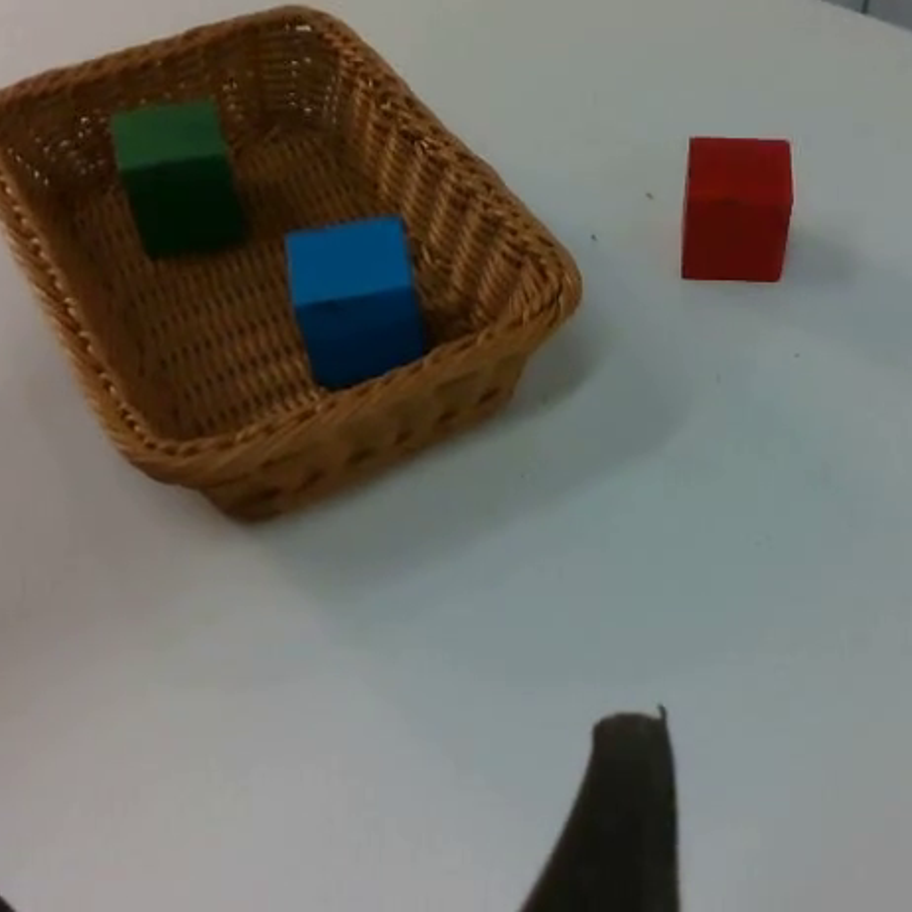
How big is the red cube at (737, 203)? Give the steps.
Real size ≈ 6.6 cm
Edge pixels: (734, 279), (740, 139)
Size in pixels = √((740 - 734)² + (279 - 139)²) = 140 px
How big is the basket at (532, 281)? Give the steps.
Real size ≈ 19.8 cm
Edge pixels: (63, 346), (462, 142)
Size in pixels = √((462 - 63)² + (346 - 142)²) = 448 px
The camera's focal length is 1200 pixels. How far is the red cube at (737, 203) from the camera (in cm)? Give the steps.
Distance = focal length · real size / size in pixels = 1200 · 6.6 / 140 = 56.6 cm
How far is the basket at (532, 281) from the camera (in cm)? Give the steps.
Distance = focal length · real size / size in pixels = 1200 · 19.8 / 448 = 53.0 cm
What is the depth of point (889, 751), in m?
0.42
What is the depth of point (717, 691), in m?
0.44
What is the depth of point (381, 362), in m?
0.52
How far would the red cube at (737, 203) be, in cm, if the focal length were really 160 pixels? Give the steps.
Distance = focal length · real size / size in pixels = 160 · 6.6 / 140 = 7.5 cm
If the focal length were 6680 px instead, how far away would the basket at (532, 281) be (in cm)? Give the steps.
Distance = focal length · real size / size in pixels = 6680 · 19.8 / 448 = 295.2 cm
